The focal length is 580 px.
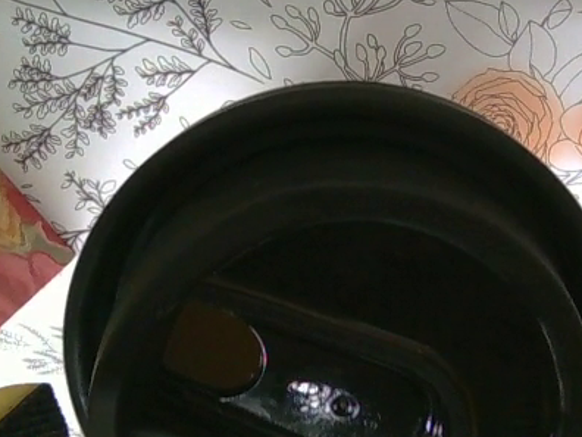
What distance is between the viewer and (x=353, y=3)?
176mm

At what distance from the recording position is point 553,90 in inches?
7.06

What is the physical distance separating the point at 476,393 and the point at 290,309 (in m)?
0.04

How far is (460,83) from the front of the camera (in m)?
0.18

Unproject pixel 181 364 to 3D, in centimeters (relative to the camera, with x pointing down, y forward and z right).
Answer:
(2.4, 10.0, -1.8)

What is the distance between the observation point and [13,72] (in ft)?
0.63

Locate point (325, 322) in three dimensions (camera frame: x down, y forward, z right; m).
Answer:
(0.016, 0.092, 0.006)

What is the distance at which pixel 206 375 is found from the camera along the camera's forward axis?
3.95 inches

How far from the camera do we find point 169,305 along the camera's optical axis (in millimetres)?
89

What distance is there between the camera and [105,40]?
0.19 metres

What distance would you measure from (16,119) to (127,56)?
0.04 metres

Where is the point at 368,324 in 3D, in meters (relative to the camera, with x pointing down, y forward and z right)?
(0.017, 0.092, 0.012)

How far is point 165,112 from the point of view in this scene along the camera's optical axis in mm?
192

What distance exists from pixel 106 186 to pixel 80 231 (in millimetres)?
20

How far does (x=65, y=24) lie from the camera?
18.5 centimetres

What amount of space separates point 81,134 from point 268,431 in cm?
13.3

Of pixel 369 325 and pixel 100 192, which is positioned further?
pixel 100 192

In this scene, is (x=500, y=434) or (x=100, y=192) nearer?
(x=500, y=434)

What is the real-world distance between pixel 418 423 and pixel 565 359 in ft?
0.09

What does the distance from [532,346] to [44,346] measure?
0.19 meters
